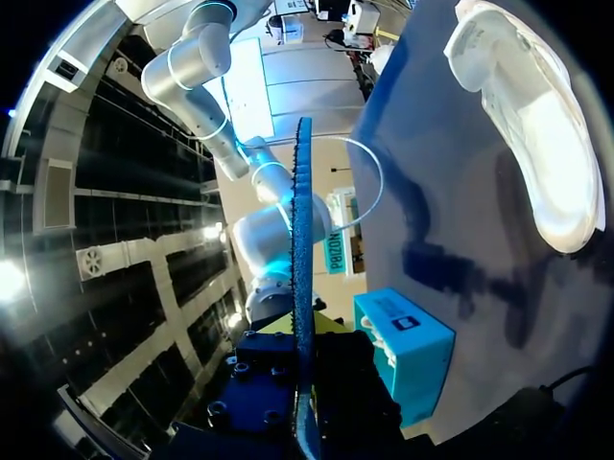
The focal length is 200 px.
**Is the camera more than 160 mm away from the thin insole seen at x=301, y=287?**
nope

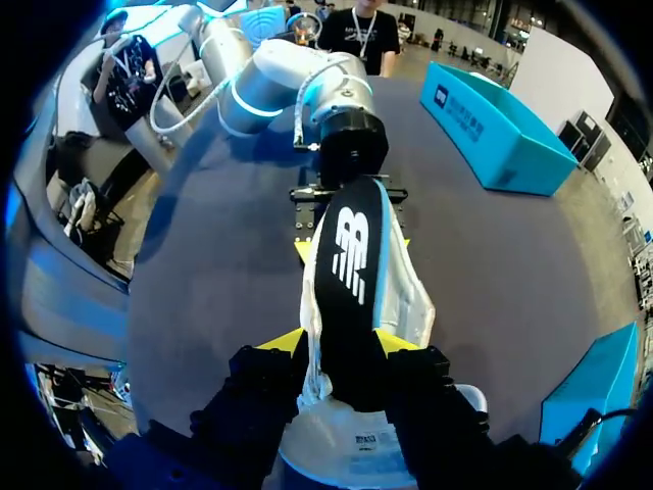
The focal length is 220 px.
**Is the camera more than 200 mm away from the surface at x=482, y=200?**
yep

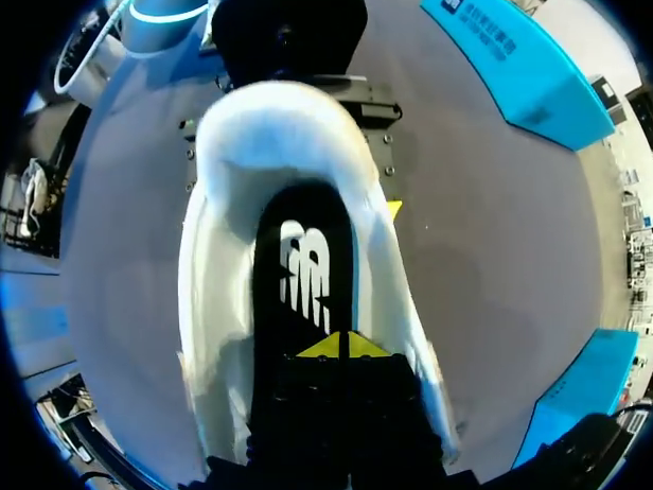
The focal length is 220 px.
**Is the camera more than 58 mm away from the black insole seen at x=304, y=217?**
yep

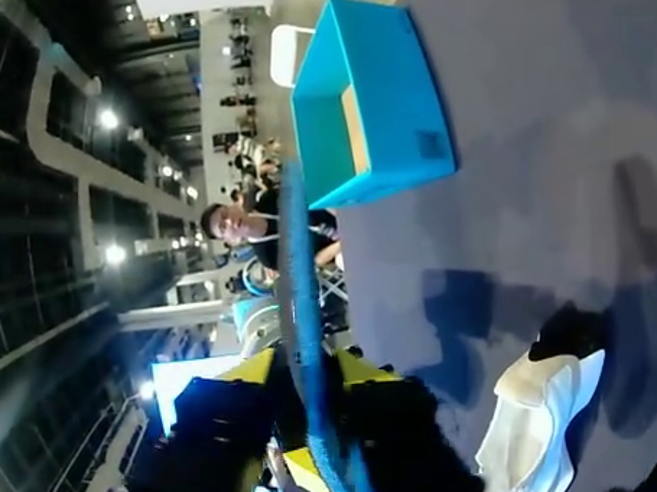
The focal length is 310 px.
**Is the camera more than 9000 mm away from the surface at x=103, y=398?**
nope

